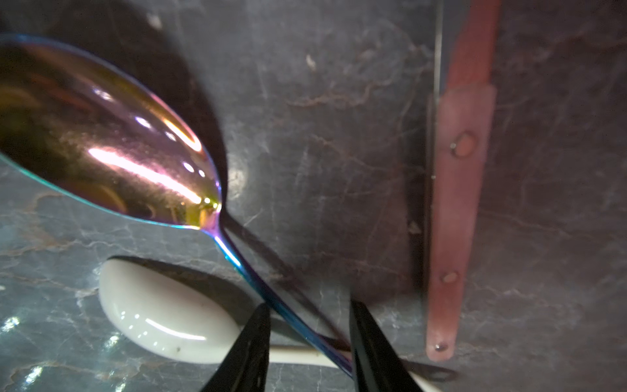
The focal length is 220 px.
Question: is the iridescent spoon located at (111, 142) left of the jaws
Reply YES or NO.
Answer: YES

